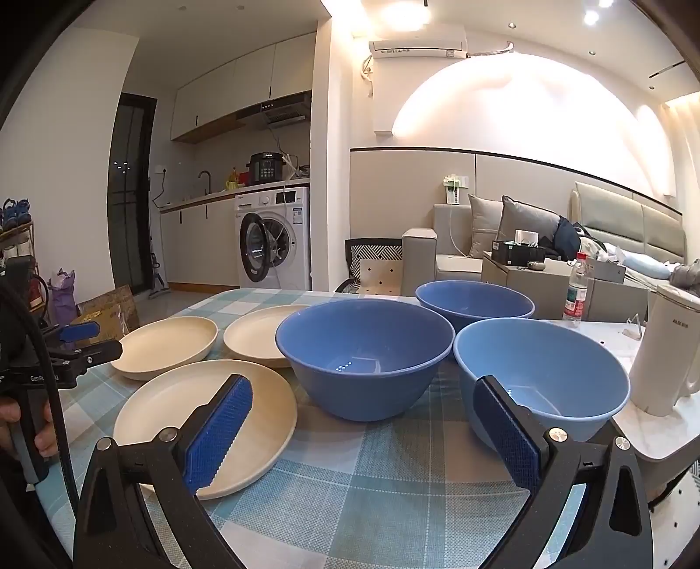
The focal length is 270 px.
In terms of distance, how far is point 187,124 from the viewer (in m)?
1.853

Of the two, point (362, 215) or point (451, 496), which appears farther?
point (362, 215)

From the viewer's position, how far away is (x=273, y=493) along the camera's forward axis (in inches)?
6.11

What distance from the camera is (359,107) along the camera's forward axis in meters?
1.879

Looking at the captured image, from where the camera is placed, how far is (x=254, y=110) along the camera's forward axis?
173.4 centimetres

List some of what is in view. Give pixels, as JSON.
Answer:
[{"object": "white kettle", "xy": [667, 350]}]

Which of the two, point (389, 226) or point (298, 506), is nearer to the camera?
point (298, 506)

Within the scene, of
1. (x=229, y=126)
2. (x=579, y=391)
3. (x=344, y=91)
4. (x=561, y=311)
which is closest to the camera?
(x=579, y=391)

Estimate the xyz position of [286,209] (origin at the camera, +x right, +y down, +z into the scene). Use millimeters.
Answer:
(-519, -627, 1696)

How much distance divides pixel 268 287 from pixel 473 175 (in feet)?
5.977

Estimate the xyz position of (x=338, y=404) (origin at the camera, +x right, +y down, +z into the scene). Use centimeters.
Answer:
(-1.9, 8.0, 19.7)

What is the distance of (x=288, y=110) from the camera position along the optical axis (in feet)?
5.850

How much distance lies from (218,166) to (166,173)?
621mm

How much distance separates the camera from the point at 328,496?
0.517 ft

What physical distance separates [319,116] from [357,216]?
90.8 cm

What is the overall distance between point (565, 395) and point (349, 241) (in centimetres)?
211.7

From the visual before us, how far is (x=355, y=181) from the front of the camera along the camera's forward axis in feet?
6.843

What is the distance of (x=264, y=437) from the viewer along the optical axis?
0.204 meters
